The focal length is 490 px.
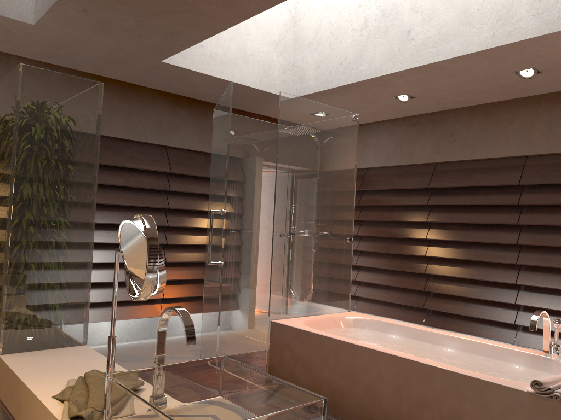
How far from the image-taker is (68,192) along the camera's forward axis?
7.01 ft

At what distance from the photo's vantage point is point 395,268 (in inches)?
222

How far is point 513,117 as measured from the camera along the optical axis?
4783mm

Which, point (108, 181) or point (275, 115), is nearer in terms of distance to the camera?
point (108, 181)

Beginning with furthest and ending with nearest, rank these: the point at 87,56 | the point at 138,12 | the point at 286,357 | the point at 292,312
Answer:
the point at 87,56 > the point at 292,312 > the point at 286,357 > the point at 138,12

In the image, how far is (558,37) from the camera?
3.13m

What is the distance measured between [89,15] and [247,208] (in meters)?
2.09

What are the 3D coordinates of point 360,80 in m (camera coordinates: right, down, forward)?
(0.70, -1.14, 4.24)

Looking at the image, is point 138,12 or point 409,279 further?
point 409,279

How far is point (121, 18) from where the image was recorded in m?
3.19

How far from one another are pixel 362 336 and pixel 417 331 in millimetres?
399

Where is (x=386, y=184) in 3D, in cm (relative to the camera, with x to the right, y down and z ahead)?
(127, -31, 583)

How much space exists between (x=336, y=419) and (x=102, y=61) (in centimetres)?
331

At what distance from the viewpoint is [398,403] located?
8.82ft

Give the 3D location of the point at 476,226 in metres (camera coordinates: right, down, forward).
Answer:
(2.02, 0.17, 5.01)

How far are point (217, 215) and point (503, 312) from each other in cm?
298

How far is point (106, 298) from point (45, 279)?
2768 millimetres

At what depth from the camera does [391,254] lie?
5797 millimetres

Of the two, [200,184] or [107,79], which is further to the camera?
[200,184]

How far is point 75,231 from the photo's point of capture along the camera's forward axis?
216 cm

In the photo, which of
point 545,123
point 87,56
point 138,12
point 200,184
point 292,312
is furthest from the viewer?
point 200,184

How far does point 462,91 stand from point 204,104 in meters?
2.74

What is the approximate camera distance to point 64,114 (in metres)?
2.13
